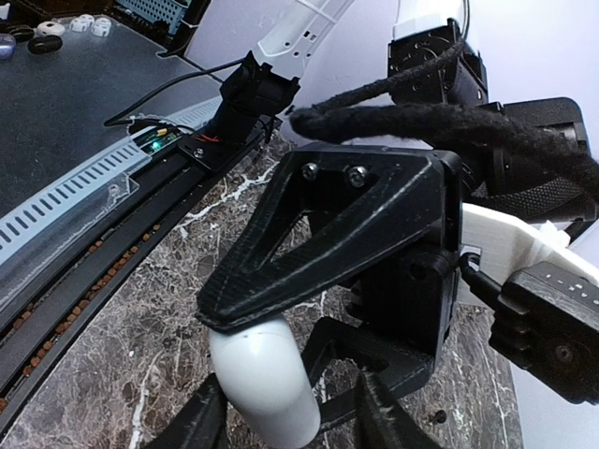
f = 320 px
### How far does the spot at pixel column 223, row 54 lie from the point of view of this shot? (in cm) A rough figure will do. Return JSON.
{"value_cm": 61}

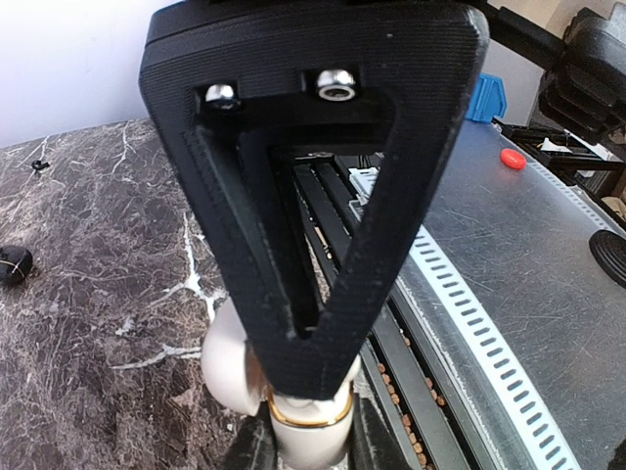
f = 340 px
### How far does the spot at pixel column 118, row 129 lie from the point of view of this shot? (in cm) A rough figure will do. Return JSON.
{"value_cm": 50}

